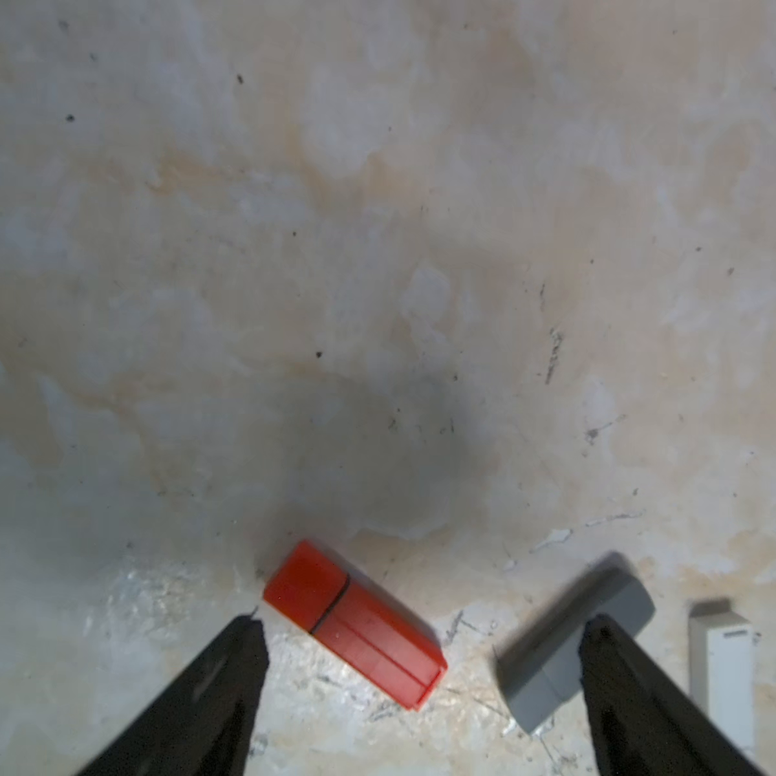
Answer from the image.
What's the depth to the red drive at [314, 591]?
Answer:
11.9 cm.
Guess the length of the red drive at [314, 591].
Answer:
5.4 cm.
